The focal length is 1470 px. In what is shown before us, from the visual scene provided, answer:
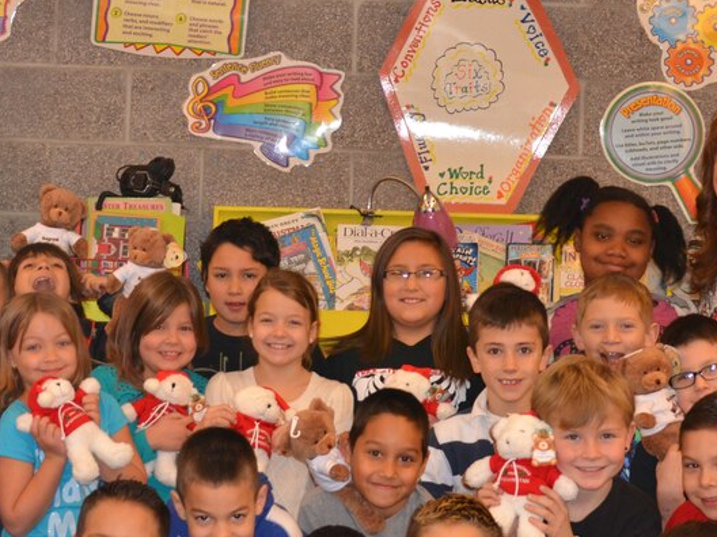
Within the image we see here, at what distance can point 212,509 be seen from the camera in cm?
251

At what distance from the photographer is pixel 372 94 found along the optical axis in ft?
14.7

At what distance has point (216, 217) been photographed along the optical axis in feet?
14.4

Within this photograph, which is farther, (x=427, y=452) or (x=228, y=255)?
(x=228, y=255)

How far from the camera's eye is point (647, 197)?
4545 millimetres

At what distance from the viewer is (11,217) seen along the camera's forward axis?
4.40 metres

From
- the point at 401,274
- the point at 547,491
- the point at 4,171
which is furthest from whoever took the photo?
the point at 4,171

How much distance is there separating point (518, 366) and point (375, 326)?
37 centimetres

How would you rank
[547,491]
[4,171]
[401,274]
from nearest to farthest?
[547,491]
[401,274]
[4,171]

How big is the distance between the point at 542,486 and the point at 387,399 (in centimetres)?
32

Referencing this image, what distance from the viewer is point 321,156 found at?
4474 mm

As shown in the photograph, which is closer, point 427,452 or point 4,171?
point 427,452

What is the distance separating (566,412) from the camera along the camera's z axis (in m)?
2.58

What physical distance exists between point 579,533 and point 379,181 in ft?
6.80

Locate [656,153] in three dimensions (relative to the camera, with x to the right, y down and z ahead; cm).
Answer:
(90, -35, 454)

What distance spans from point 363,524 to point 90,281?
112 cm

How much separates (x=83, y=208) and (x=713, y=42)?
1.96 m

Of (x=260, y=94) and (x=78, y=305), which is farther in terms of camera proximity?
(x=260, y=94)

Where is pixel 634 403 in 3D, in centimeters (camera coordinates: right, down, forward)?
(50, 24, 271)

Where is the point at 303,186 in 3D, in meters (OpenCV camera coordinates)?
(-0.17, -0.25, 4.47)

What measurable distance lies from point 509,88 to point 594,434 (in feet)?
6.87

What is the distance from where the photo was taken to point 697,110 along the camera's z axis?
4.56m

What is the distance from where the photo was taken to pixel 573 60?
4527 mm
